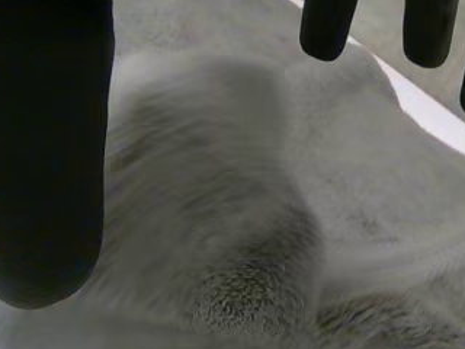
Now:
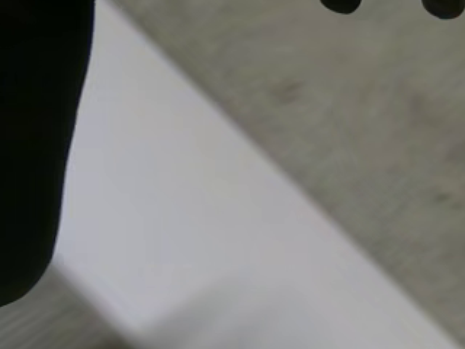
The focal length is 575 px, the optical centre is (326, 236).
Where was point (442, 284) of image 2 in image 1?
out of view
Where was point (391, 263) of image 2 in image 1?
out of view
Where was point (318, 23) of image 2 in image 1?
out of view
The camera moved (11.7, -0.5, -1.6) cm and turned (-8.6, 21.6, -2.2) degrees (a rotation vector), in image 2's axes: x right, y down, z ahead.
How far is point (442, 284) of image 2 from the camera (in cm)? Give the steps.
In image 1: out of view, so can't triangulate
Depth ≈ 63.7 cm
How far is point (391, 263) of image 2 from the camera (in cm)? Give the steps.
In image 1: out of view, so can't triangulate
Depth ≈ 64.8 cm
